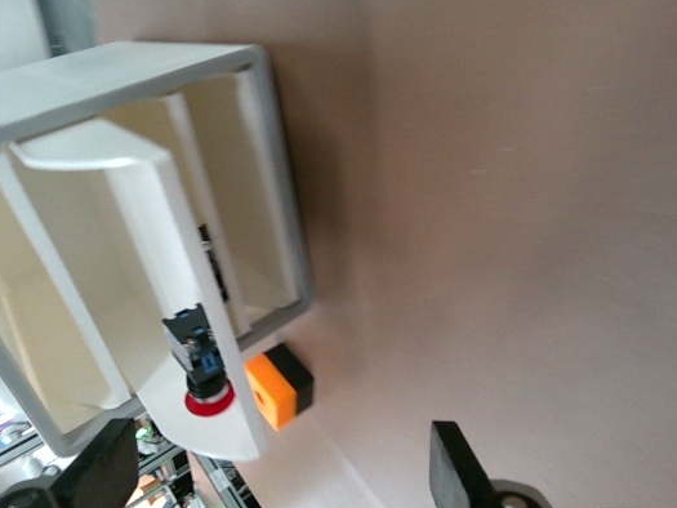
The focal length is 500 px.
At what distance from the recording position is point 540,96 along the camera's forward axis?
258mm

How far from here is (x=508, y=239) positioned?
1.020 feet

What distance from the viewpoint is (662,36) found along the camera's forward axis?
208 mm

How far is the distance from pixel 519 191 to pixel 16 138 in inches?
12.69

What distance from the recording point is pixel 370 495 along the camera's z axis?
2.188 ft

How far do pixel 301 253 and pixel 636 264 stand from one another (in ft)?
1.071

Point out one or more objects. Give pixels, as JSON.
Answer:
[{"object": "drawer", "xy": [143, 267]}]

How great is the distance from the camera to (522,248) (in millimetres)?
305

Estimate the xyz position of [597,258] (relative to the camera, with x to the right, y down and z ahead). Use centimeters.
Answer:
(13.7, 0.2, 27.1)

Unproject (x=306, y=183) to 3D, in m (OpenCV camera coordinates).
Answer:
(-0.031, -0.066, 0.468)

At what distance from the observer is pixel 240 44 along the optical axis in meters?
0.454

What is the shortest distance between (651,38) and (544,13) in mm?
49

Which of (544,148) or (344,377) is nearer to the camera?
(544,148)

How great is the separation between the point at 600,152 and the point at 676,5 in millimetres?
66

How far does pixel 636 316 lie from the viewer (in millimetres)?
267

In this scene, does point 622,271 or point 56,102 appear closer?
point 622,271

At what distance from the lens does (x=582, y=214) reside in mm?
267
